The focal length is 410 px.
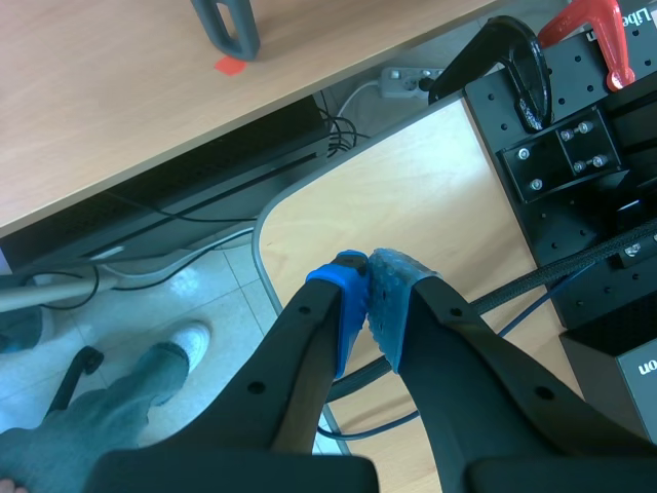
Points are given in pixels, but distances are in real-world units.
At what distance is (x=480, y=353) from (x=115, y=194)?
1.790ft

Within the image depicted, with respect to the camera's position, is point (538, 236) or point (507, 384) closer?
point (507, 384)

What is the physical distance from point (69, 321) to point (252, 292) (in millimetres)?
500

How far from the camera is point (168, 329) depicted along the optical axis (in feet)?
3.58

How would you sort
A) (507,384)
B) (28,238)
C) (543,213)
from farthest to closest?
(28,238)
(543,213)
(507,384)

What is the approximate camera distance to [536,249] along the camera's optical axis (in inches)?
14.82

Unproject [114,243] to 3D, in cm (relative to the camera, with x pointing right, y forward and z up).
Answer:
(-34.0, 62.8, 1.6)

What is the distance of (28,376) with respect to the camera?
107.4 cm

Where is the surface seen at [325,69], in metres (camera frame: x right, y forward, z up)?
(-0.005, 0.384, 0.177)

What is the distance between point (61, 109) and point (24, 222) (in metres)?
0.12

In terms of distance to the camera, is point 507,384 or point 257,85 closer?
point 507,384

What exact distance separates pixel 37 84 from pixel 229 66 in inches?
7.12

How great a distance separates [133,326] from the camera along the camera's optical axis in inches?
42.83

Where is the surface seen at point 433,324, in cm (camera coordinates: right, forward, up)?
(2.3, 9.0, -1.6)

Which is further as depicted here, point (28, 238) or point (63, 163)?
point (28, 238)

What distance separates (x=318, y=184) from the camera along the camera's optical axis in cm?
37.3

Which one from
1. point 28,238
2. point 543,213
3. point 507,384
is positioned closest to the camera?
point 507,384

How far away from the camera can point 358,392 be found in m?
0.38

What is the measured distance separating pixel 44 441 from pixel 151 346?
0.47 metres

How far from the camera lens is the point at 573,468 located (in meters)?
0.04

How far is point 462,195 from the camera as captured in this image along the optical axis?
1.245 ft

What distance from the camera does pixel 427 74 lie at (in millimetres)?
1041

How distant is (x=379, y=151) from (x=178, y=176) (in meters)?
0.29
